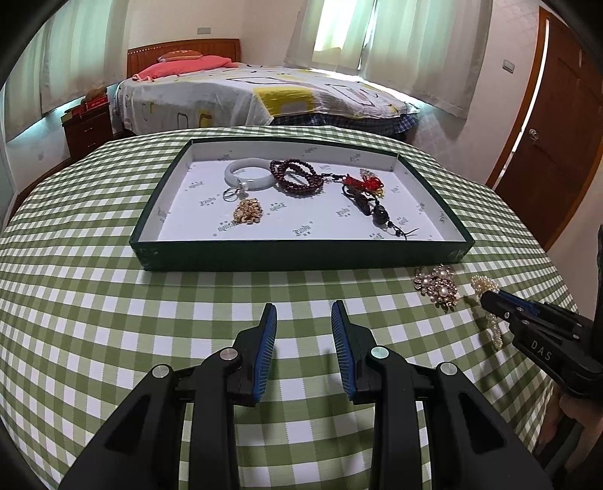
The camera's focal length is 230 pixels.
distance camera the dark pendant located at (379, 213)
A. 0.642 m
B. 0.396 m
C. 0.244 m
Answer: C. 0.244 m
Estimate depth: the bed located at (264, 91).
A. 1.505 m
B. 0.484 m
C. 0.275 m
D. 0.854 m
Answer: B. 0.484 m
Find the distance between the dark green tray located at (302, 253) and the camera.
A. 0.299 m
B. 0.173 m
C. 0.058 m
D. 0.100 m
Answer: B. 0.173 m
If I'm looking through this camera, how far away is point (131, 320)?
A. 0.132 m
B. 0.195 m
C. 0.287 m
D. 0.090 m
Answer: A. 0.132 m
Would you say point (484, 372) lies more than 0.25 m from where the camera is?
A. No
B. Yes
Answer: A. No
Work out how far point (138, 107) is from the camera's viewpoint.
A. 0.925 m
B. 1.321 m
Answer: A. 0.925 m
Point (441, 305) is how far from the camera?
A. 0.187 m
B. 0.394 m
Answer: A. 0.187 m
how far is it the dark pendant located at (379, 213) to the bed located at (264, 91)
A. 0.481 m
B. 0.259 m
Answer: A. 0.481 m
